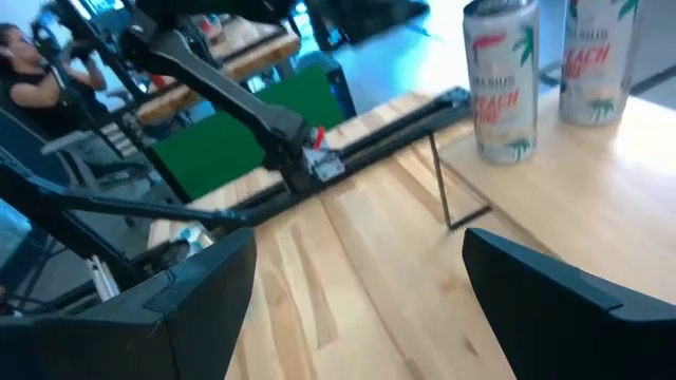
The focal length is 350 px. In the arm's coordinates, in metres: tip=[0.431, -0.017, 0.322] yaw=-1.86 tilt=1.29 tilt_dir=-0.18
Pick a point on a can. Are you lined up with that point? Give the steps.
Can: at (501, 21)
Spot straight below the gripper: below the picture
Offset right in the picture ≈ 0.113 m
Offset up in the picture ≈ 0.201 m
Picture right, in the arm's axes = (cos(yaw), sin(yaw)) = (cos(-1.86), sin(-1.86)) = (-0.285, -0.958)
Picture up, in the arm's axes = (-sin(yaw), cos(yaw)) = (0.958, -0.285)
Move = offset right · picture right + offset up · picture up = 0.113 · (-0.285, -0.958) + 0.201 · (0.958, -0.285) = (0.160, -0.166) m
New position = tip + move = (0.431, -0.017) + (0.160, -0.166) = (0.591, -0.183) m
Distance to move = √(0.160² + (-0.166)²) = 0.231 m
Lined up (within 0.02 m)? 0.231 ≥ 0.02, so no
